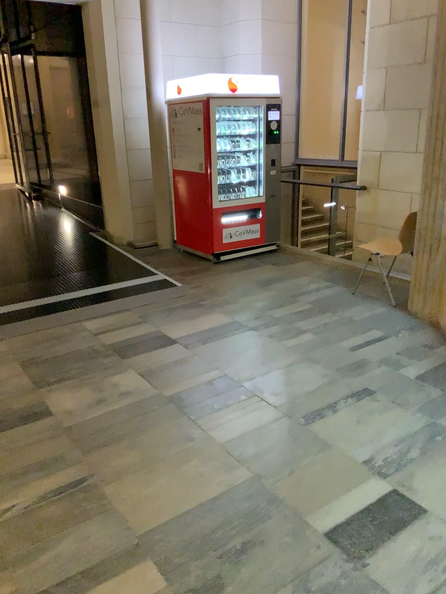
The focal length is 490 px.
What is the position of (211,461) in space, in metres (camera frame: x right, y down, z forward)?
(-0.05, 0.84, 2.41)

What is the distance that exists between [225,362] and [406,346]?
4.33 feet

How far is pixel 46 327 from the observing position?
161 inches

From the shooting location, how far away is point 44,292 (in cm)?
478

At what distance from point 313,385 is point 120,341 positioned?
154 cm

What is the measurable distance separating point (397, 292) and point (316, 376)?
1784 mm

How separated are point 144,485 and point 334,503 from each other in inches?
33.5

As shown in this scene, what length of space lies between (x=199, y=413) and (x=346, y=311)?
75.3 inches

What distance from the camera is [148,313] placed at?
4.33 meters

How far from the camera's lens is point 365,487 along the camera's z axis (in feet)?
7.23

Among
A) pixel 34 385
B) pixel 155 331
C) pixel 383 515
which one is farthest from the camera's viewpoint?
pixel 155 331

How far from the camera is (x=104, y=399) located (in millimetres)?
2988

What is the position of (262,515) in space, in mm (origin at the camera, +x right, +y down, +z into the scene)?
(169, 940, 2064)

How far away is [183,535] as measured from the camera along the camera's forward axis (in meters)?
1.97

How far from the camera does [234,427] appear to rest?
268cm

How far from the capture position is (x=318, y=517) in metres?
2.04

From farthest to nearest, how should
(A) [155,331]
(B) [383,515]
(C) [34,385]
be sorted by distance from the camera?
(A) [155,331] → (C) [34,385] → (B) [383,515]

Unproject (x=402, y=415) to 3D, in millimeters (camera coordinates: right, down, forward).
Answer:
(990, 688, 2719)

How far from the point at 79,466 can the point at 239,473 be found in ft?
2.55

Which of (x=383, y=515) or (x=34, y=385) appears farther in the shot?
(x=34, y=385)

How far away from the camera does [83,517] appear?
2.08m
